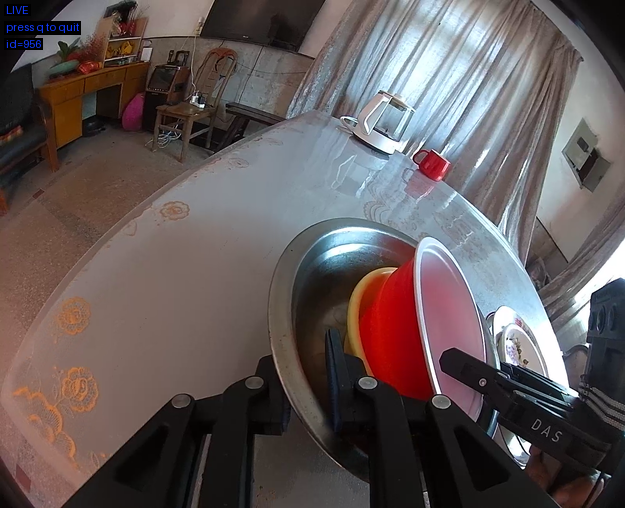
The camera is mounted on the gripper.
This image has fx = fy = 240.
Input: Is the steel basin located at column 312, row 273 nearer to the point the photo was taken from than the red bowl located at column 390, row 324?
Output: Nope.
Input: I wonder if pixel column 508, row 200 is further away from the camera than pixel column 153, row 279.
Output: Yep.
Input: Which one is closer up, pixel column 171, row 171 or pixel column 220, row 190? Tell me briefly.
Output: That's pixel column 220, row 190.
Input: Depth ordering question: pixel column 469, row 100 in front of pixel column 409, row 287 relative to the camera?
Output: Nope.
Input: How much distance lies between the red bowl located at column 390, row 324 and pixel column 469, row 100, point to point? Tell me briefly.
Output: Just about 79 inches.
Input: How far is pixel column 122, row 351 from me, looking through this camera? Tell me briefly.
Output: I'd estimate 4 inches.
